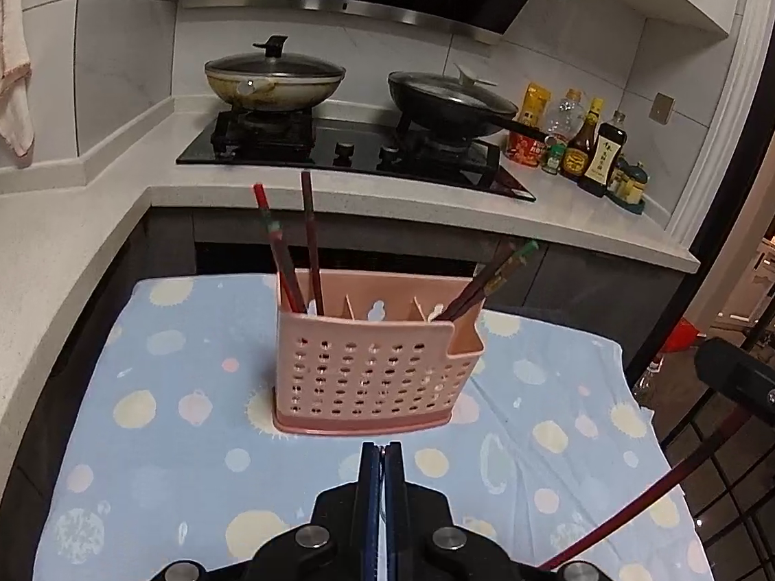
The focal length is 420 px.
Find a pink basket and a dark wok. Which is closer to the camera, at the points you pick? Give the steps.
Pink basket: at (352, 373), depth ≈ 34.9 cm
Dark wok: at (458, 110), depth ≈ 79.6 cm
Comparison: 34.9 < 79.6
Closer: pink basket
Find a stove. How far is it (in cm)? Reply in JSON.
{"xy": [264, 144], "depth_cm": 80.9}
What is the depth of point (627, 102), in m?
1.110
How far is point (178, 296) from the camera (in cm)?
49.0
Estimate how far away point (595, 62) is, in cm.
104.2
